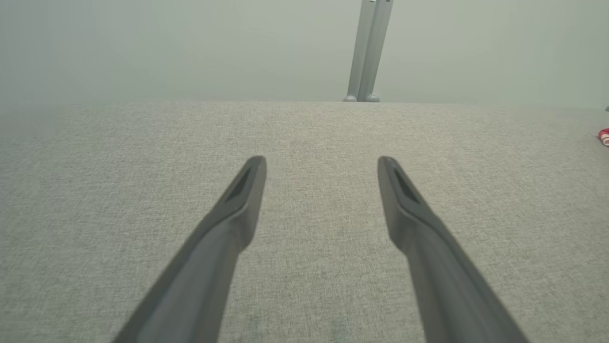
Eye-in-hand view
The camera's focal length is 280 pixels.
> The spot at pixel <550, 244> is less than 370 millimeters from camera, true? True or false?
true
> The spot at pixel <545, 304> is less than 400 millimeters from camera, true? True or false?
true
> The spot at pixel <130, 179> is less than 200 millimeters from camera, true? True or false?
false
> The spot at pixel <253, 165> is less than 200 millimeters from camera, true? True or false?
true
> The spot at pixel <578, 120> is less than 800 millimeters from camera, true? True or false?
true
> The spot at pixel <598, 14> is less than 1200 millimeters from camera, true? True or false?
true
